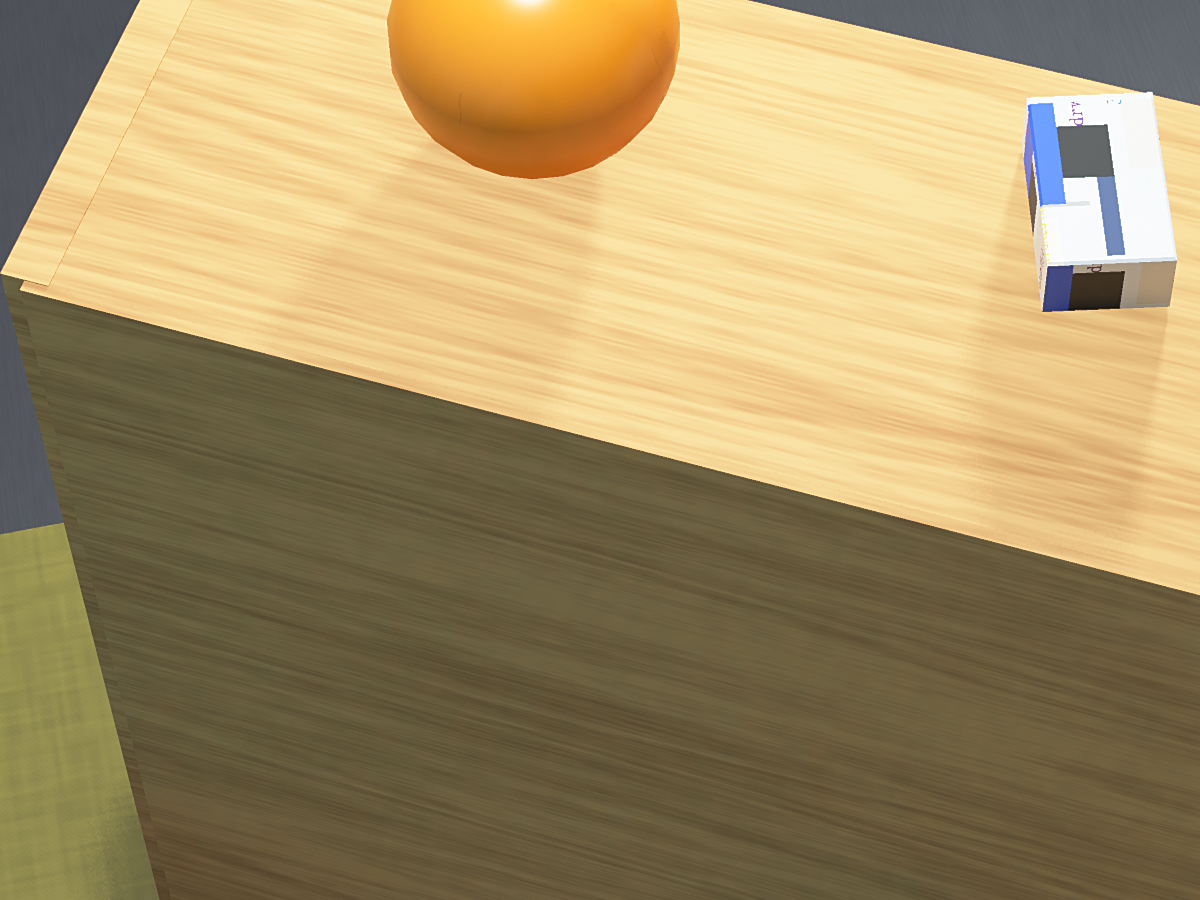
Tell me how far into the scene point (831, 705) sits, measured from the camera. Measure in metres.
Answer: That's 1.175 meters.
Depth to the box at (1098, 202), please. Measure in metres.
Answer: Around 1.109 meters.
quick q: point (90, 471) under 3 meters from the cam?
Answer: yes
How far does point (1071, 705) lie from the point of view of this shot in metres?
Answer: 1.131 meters, roughly.
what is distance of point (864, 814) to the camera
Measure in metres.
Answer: Somewhere near 1.223 meters.
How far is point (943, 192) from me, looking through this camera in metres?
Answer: The camera is 1.143 meters from point (943, 192).
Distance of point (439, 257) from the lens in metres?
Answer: Estimated at 1.134 meters.
